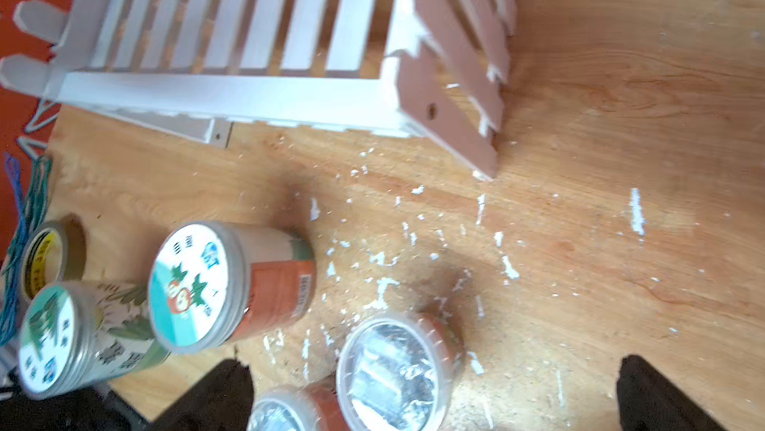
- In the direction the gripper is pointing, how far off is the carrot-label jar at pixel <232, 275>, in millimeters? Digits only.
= 132
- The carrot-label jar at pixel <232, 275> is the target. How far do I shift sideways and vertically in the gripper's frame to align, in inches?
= left: 5.2, down: 3.5
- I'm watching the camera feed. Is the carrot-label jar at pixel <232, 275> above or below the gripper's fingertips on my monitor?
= above
